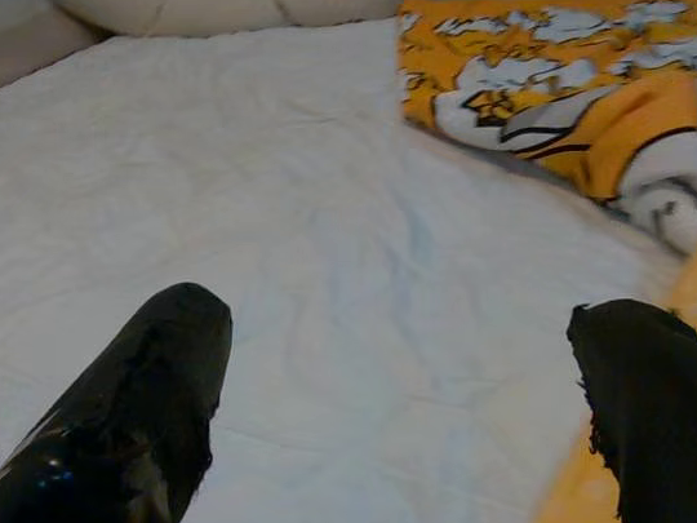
Between point column 630, row 200 and point column 516, row 168, the one that lies farther from the camera is point column 516, row 168.
Between point column 492, row 58 and the bare sheet at column 337, row 274, the one that lies farther from the camera is point column 492, row 58.
Between point column 591, row 350 and point column 1, row 369, the one that lies farther from the camera is point column 1, row 369.
Between point column 479, row 17 and point column 473, row 242, the one that lies farther from the camera is point column 479, row 17.
The Euclidean distance from the bare sheet at column 337, row 274 to point column 591, row 350 measures 338mm.
